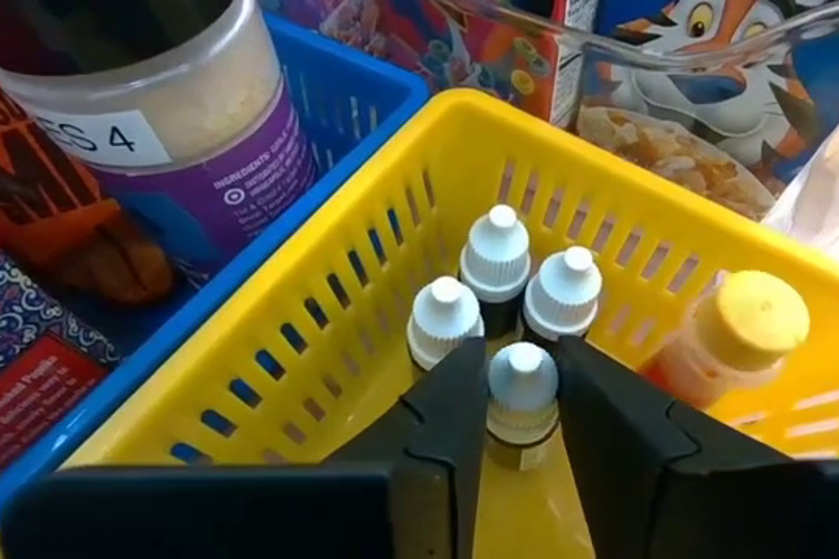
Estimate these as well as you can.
Does moving the small white-capped bottle at (x=494, y=258) a short way to the left in the image take it farther from the yellow-capped bottle at (x=746, y=325)?
yes
Should I tell a person facing the camera to turn to their right from the yellow-capped bottle at (x=746, y=325) to find the small white-capped bottle at (x=494, y=258)?
yes
